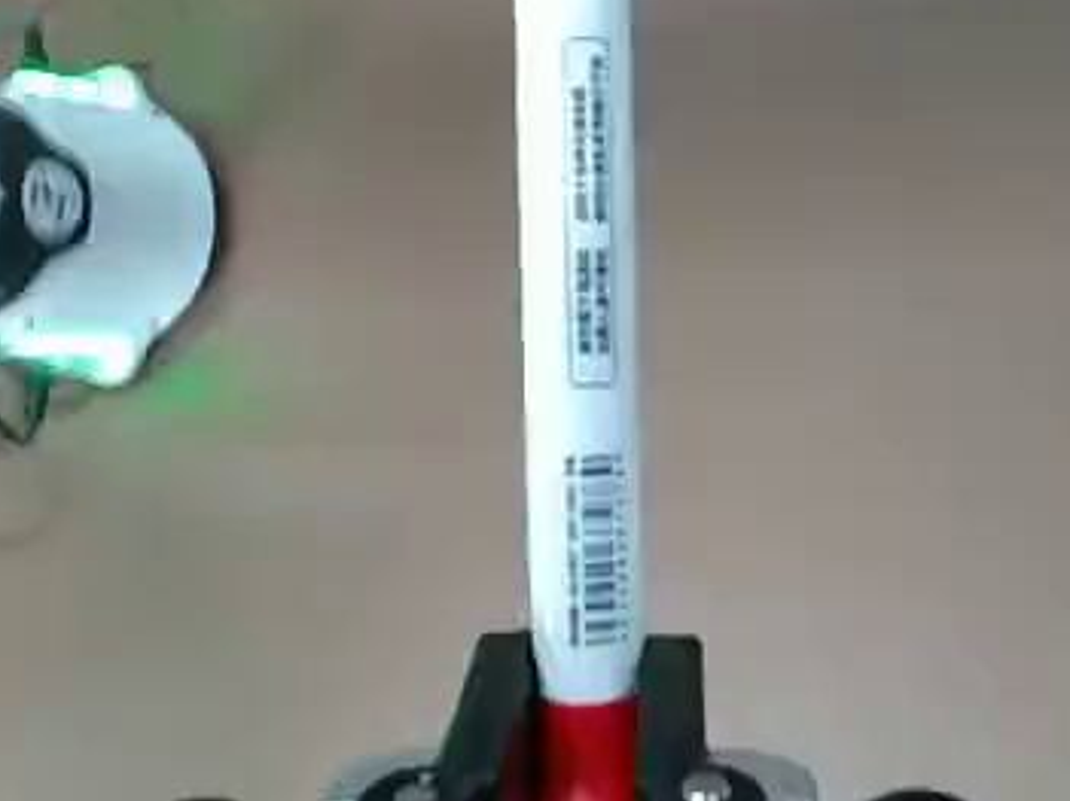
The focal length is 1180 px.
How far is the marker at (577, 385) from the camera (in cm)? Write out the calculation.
Physical size ≈ 1.4 cm
Endpoints: (526, 386), (635, 384)
Size in pixels = √((635 − 526)² + (386 − 384)²) = 109 px
Depth = focal length × physical size / size in pixels = 1180 × 1.4 / 109 = 15.2 cm
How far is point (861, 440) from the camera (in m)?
0.571
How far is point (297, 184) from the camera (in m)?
0.683
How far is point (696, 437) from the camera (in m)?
0.598
